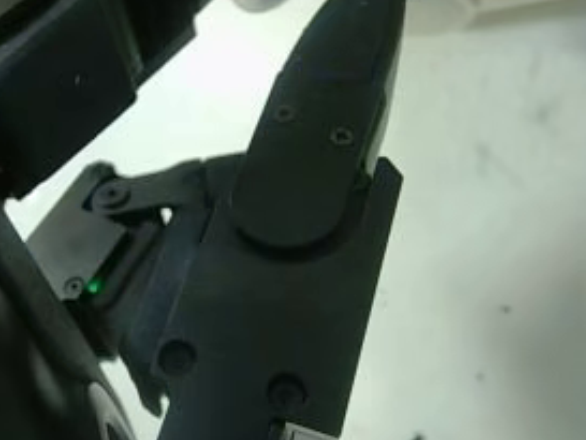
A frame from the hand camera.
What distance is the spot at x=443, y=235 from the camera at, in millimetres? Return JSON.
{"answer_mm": 168}

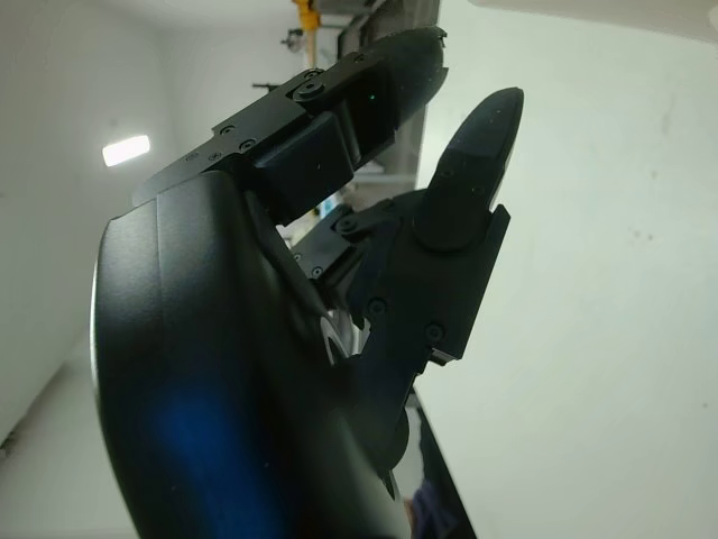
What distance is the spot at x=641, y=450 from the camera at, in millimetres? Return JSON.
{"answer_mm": 243}

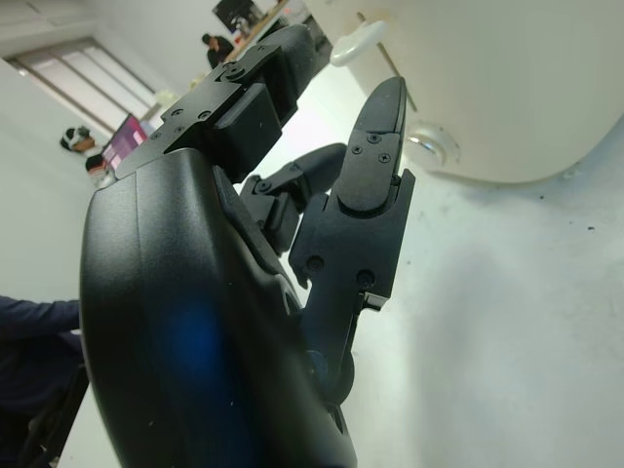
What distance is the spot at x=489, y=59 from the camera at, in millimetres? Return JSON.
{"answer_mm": 123}

